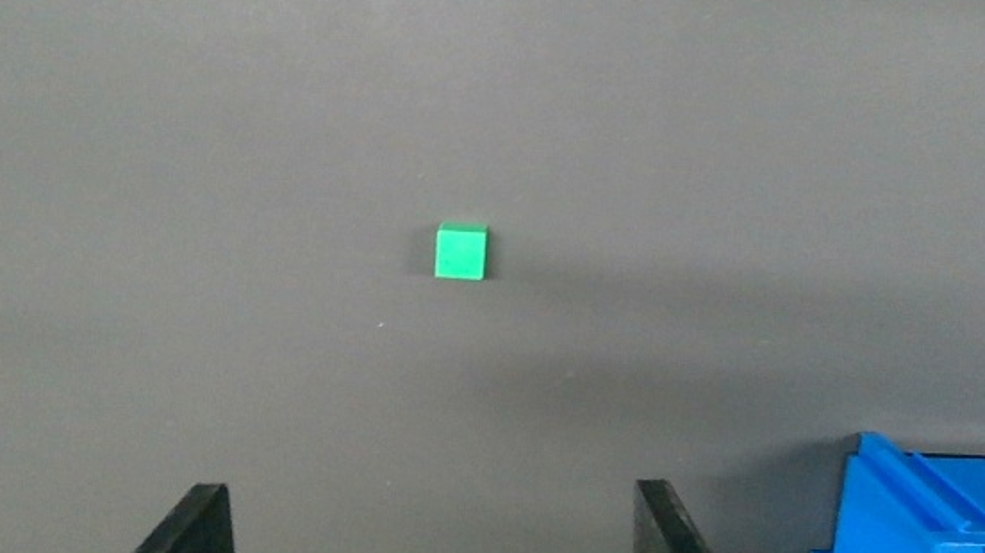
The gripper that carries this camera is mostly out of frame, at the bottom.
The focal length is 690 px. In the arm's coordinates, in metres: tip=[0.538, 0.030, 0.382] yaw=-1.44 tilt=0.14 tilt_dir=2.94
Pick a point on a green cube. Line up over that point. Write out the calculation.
Green cube: at (463, 241)
Going straight down, the gripper lands at: (486, 245)
Gap right in the picture: about -0.018 m
Gap up in the picture: about 0.003 m
Picture right, in the arm's axes = (cos(yaw), sin(yaw)) = (cos(-1.44), sin(-1.44)) = (0.130, -0.991)
Picture up, in the arm's axes = (-sin(yaw), cos(yaw)) = (0.991, 0.130)
Move = gap right * picture right + gap up * picture up = -0.018 * (0.130, -0.991) + 0.003 * (0.991, 0.130) = (0.001, 0.018) m
Goal = tip + move = (0.538, 0.030) + (0.001, 0.018) = (0.539, 0.048) m
Length of the move = sqrt(0.001^2 + 0.018^2) = 0.018 m
Lined up before moving (within 0.02 m)? 0.018 < 0.02, so yes
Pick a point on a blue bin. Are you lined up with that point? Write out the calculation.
Blue bin: at (939, 530)
Going straight down, the gripper lands at: (486, 245)
Gap right in the picture: about 0.300 m
Gap up in the picture: about -0.181 m
Picture right, in the arm's axes = (cos(yaw), sin(yaw)) = (cos(-1.44), sin(-1.44)) = (0.130, -0.991)
Picture up, in the arm's axes = (-sin(yaw), cos(yaw)) = (0.991, 0.130)
Move = gap right * picture right + gap up * picture up = 0.300 * (0.130, -0.991) + (-0.181) * (0.991, 0.130) = (-0.140, -0.321) m
Goal = tip + move = (0.538, 0.030) + (-0.140, -0.321) = (0.398, -0.291) m
Length of the move = sqrt((-0.140)^2 + (-0.321)^2) = 0.350 m
Lined up (within 0.02 m)? 0.350 >= 0.02, so no
